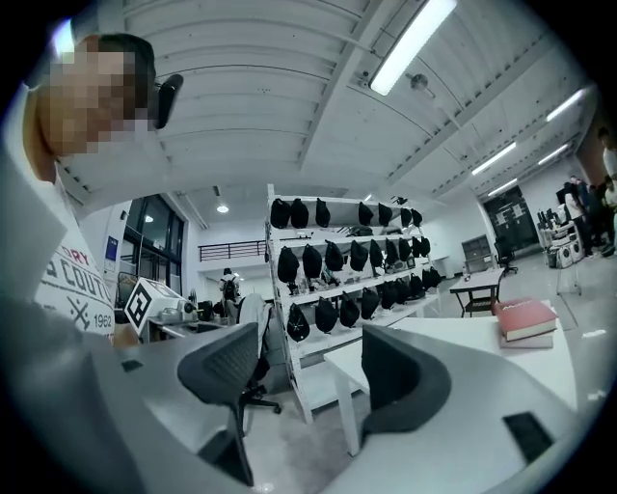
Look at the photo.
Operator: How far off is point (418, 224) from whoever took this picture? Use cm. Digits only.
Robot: 167.9
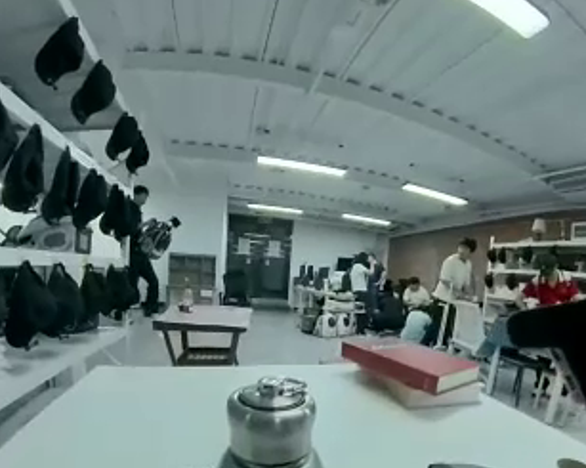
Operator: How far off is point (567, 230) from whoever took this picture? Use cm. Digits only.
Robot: 309.6
